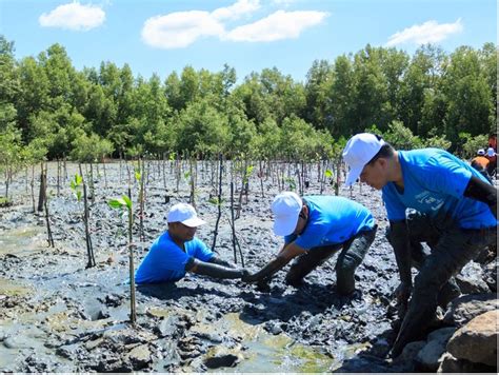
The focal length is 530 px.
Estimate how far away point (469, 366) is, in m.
3.304
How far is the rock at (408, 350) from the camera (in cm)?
384.2
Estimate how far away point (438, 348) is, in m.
3.646
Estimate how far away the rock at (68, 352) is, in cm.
423.0
